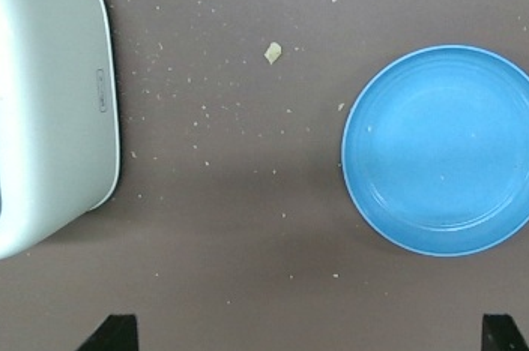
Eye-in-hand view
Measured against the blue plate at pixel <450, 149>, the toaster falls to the left in the image.
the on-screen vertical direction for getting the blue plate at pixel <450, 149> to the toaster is up
